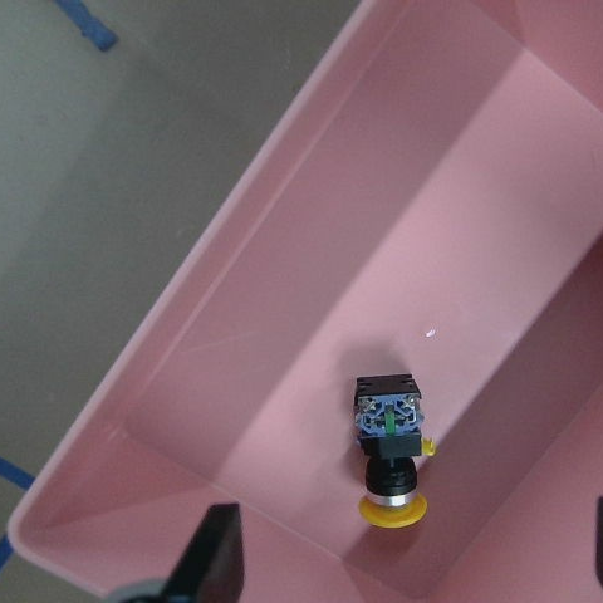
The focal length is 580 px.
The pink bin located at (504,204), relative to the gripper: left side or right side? right
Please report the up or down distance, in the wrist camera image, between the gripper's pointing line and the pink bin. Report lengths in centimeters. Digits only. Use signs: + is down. -9.5
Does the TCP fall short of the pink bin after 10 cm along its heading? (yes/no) Yes.
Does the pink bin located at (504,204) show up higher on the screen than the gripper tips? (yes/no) Yes.
